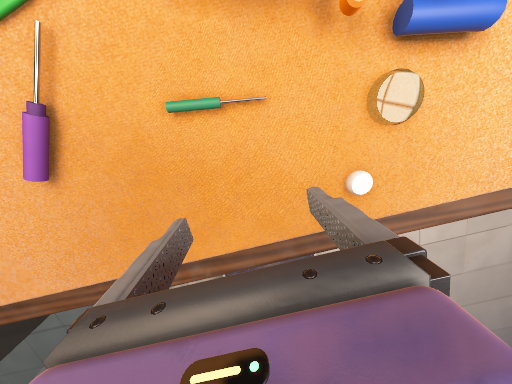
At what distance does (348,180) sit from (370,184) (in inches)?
1.45

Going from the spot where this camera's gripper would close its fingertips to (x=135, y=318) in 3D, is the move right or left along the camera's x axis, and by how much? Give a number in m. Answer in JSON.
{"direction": "left", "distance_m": 0.031}

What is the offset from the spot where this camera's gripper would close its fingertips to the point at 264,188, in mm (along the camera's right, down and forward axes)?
(22, -27, 172)

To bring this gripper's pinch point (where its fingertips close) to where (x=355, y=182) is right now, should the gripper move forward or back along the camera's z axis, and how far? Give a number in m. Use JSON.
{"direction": "forward", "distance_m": 0.161}

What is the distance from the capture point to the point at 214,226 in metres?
0.374

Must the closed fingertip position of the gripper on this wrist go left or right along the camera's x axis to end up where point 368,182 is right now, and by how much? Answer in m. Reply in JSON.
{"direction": "right", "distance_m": 0.200}

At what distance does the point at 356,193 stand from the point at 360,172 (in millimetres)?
37

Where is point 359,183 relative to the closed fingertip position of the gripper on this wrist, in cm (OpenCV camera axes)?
(18.4, -3.5, 16.1)

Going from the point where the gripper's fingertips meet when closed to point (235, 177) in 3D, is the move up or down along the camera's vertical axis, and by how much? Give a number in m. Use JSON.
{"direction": "up", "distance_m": 0.046}

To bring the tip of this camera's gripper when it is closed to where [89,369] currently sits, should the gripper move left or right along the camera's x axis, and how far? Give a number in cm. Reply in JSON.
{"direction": "left", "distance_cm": 3.5}

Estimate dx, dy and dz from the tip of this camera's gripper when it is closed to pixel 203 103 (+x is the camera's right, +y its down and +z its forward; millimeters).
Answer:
(-71, -152, 115)

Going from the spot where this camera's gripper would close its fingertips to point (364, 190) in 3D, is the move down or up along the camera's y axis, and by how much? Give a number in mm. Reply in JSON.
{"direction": "up", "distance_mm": 24}

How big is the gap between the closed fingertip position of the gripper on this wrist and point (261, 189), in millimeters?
175

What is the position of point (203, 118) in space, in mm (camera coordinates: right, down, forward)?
(-83, -116, 319)

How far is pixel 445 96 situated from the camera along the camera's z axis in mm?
326

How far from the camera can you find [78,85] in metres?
0.299

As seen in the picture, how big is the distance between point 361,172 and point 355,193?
0.123ft

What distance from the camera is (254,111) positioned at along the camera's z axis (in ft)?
1.049

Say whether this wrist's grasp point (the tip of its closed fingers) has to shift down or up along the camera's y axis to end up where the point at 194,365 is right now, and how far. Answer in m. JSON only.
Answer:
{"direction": "down", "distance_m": 0.017}

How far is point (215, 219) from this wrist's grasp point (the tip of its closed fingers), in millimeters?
199
